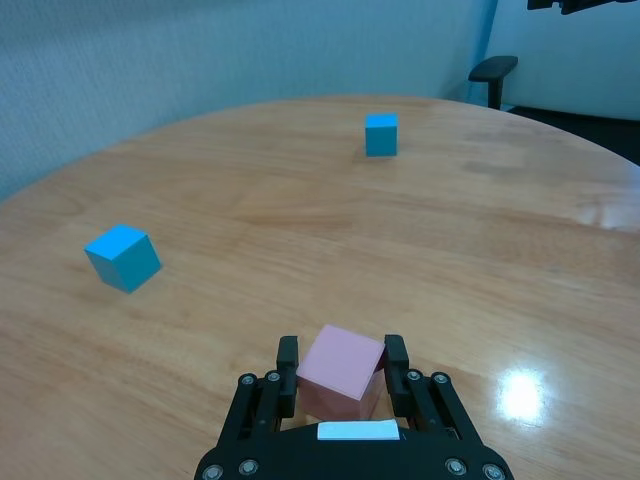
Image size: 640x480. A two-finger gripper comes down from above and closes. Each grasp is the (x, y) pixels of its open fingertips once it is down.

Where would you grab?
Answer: [[82, 306], [170, 235]]

